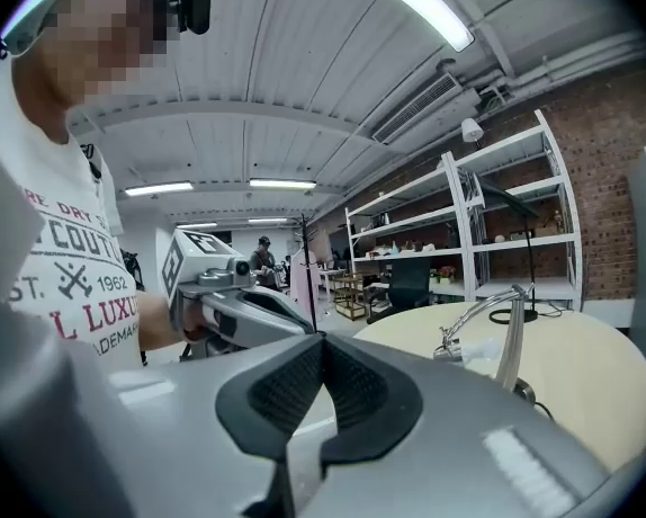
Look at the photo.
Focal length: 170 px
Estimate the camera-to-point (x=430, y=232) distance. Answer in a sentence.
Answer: Point (x=430, y=232) appears at a camera distance of 213 cm.
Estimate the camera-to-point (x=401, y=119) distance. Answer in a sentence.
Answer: Point (x=401, y=119) appears at a camera distance of 149 cm.
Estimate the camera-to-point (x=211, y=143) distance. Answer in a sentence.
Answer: Point (x=211, y=143) appears at a camera distance of 176 cm.
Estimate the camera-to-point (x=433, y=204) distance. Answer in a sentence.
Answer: Point (x=433, y=204) appears at a camera distance of 201 cm.
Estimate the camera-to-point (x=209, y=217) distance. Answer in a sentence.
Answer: Point (x=209, y=217) appears at a camera distance of 416 cm.
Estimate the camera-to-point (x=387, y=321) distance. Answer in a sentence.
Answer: Point (x=387, y=321) appears at a camera distance of 74 cm.
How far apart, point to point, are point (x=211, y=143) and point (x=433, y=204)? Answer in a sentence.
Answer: Point (x=211, y=143) and point (x=433, y=204) are 317 cm apart.
